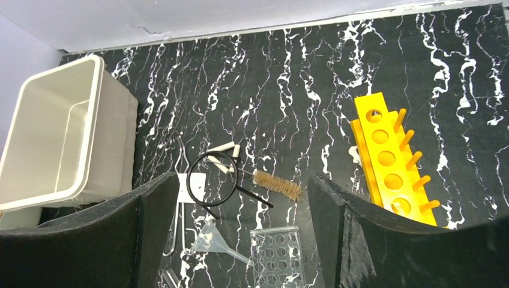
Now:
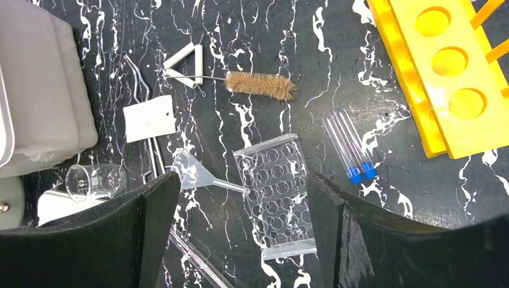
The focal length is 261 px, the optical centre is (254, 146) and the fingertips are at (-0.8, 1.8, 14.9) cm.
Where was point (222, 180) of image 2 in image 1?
[233, 250]
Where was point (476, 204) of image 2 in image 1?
out of view
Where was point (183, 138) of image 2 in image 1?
[207, 209]
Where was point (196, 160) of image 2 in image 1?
[215, 228]
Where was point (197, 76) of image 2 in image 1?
[231, 166]
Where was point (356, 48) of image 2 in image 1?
[348, 177]
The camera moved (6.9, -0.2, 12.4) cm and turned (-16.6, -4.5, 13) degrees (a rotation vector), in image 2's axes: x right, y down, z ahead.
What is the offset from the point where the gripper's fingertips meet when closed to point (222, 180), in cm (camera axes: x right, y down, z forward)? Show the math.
Match in image 1: (233, 250)
Lens distortion: small
Without the rotation = (233, 250) rotated by (16.6, 4.5, -13) degrees = (268, 170)
Shift in x = 268 − 222 = 46 px
Pixels from centre = 268 − 254 = 14 px
Depth = (focal length × move right − pixels from centre × move ahead) ÷ shift = (261 × 6.9 − 14 × 12.4) ÷ 46 = (1800.9 − 173.6) ÷ 46 = 1627.3 ÷ 46 = 35.4 cm
Right of the camera = (x − centre x) × depth ÷ focal length = (222 − 254) × 35.4 ÷ 261 = -4.3 cm
Down from the camera = (y − centre y) × depth ÷ focal length = (180 − 146) × 35.4 ÷ 261 = 4.6 cm
From the fingertips = (right, down, depth) − fingertips = (-4.3, 4.6, 35.4) − (-0.8, 1.8, 14.9) = (-3.5, 2.8, 20.5) cm
Between the fingers? no
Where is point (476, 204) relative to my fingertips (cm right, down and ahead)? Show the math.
Match in image 1: out of view, so can't triangulate
Depth ≈ 25.0 cm
Right of the camera ≈ 21.6 cm
Down from the camera ≈ 5.6 cm
From the fingertips = (right, down, depth) − fingertips = (21.6, 5.6, 25.0) − (-0.8, 1.8, 14.9) = (22.4, 3.8, 10.1) cm
Between the fingers? no
